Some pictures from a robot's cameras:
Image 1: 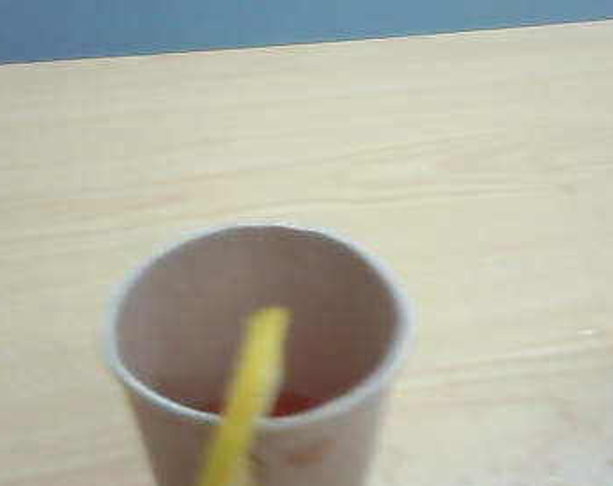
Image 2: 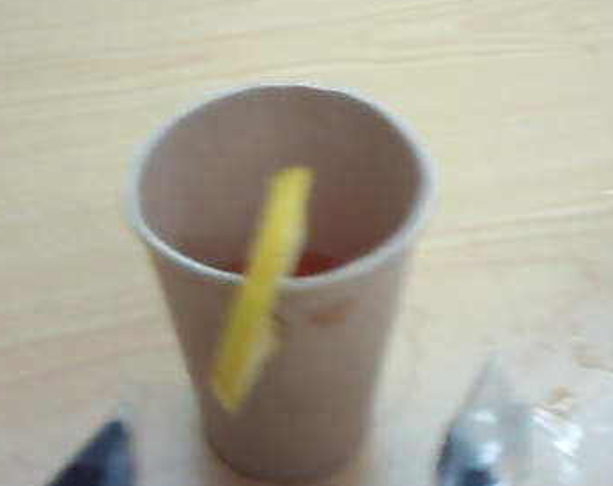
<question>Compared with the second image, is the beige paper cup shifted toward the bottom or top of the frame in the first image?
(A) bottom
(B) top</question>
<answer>(A) bottom</answer>
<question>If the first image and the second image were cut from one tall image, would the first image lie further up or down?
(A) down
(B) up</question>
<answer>(B) up</answer>
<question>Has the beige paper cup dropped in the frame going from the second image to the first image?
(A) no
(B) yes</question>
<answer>(B) yes</answer>
